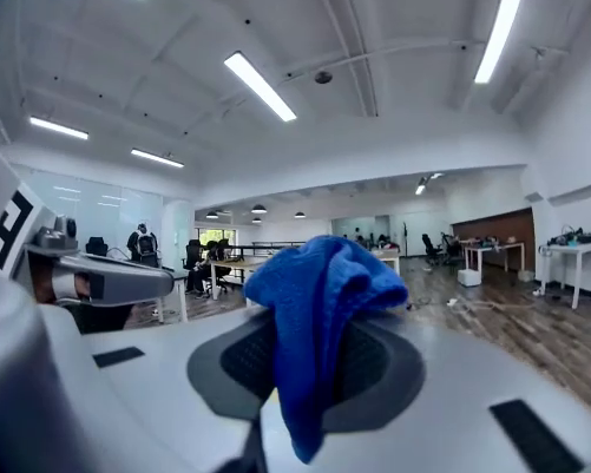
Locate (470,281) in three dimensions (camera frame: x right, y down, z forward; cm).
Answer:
(340.2, 102.0, 256.9)

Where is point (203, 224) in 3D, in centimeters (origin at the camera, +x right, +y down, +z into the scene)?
(-291.8, -32.1, 536.6)

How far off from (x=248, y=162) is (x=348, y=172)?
2.568 metres

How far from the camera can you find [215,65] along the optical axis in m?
1.902

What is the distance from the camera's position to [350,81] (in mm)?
2114

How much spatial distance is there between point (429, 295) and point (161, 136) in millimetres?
6860

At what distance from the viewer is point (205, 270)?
144.07 inches

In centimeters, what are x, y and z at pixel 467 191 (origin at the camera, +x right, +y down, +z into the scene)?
(481.3, -112.0, 355.4)

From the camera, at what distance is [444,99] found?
1.947 m

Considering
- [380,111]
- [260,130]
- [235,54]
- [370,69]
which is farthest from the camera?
[260,130]

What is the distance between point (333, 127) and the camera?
122.71 inches

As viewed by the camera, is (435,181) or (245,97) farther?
(435,181)

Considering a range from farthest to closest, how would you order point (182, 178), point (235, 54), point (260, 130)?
point (182, 178) > point (260, 130) > point (235, 54)

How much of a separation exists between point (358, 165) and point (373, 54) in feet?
6.186

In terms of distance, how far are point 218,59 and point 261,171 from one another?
8.059 feet

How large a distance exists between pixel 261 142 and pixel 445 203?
5307 millimetres

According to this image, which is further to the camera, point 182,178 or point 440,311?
point 182,178

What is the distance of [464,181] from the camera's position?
3.585 metres

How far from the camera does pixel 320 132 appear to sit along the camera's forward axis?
3250mm

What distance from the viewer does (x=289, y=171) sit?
361.2 centimetres

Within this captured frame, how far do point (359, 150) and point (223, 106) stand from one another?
2838mm

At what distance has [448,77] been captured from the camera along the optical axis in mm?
1470

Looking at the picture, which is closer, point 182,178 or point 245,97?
point 245,97
